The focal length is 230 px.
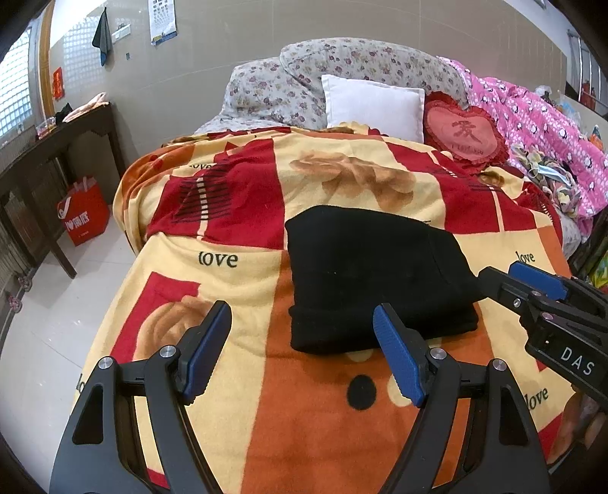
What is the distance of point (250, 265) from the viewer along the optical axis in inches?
10.69

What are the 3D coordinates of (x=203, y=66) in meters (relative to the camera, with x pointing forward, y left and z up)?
(0.882, 0.521, 0.970)

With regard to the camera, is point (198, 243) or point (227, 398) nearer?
point (227, 398)

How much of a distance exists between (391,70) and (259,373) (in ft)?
3.498

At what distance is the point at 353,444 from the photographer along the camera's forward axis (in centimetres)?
14.1

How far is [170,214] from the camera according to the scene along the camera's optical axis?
347mm

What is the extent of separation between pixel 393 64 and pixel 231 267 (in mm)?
997

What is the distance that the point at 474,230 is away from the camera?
315 mm

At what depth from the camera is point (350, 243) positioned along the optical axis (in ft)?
0.740

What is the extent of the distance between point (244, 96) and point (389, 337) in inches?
38.63

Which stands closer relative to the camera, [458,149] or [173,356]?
[173,356]

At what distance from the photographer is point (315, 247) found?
0.715 feet

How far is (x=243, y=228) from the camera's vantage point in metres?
0.329

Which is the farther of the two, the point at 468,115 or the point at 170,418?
the point at 468,115

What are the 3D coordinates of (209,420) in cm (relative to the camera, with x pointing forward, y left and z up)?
(15.4, 8.1, -15.2)

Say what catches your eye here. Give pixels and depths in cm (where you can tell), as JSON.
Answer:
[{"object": "white pillow", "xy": [374, 104], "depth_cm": 68.5}, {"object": "black pants", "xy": [376, 277], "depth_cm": 21.2}, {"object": "dark wooden table", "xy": [49, 152]}, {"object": "red heart cushion", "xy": [465, 131], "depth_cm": 66.7}, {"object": "patterned blanket", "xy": [235, 266], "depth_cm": 26.9}]

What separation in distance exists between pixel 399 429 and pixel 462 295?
136 mm

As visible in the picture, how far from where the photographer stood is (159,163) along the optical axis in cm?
46.2
